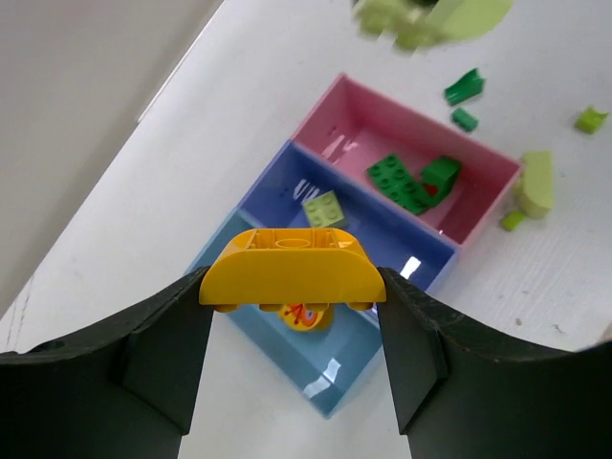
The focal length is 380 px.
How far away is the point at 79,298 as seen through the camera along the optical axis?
1.476ft

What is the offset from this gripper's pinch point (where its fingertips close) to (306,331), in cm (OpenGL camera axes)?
(0.4, -6.6, -16.9)

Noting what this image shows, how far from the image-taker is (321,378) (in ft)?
1.046

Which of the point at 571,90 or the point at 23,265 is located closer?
the point at 571,90

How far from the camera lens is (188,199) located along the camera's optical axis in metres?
0.433

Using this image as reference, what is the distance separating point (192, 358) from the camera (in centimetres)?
11.9

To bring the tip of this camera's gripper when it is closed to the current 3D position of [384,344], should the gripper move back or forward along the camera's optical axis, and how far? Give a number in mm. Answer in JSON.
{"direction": "back", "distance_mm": 18}

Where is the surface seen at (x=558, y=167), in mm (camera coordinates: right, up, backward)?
(213, 57, -315)

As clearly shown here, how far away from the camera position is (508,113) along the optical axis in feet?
1.118

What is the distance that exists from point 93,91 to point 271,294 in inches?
17.40

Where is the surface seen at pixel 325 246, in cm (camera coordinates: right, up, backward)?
(0.7, -0.5, -14.9)

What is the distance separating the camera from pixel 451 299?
316 mm

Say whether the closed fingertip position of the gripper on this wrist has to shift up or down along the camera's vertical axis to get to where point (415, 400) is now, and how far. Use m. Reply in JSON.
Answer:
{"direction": "down", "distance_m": 0.026}

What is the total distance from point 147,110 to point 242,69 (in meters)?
0.145

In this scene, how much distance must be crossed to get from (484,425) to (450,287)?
0.898 feet

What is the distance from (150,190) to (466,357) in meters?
0.457

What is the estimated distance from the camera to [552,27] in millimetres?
348

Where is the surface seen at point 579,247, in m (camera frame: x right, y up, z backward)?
(0.216, -0.010, -0.295)

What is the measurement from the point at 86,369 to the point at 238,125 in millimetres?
406

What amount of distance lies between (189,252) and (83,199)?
0.205 m

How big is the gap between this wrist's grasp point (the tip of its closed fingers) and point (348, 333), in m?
0.201

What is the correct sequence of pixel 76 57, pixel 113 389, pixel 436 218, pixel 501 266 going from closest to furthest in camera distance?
pixel 113 389 < pixel 501 266 < pixel 436 218 < pixel 76 57

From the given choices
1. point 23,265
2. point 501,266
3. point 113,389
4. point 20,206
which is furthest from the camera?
point 23,265

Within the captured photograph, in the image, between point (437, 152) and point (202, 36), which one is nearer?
point (437, 152)

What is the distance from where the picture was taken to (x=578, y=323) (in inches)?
11.13

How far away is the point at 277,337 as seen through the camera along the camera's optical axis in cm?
34.1

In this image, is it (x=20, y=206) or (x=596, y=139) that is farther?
(x=20, y=206)
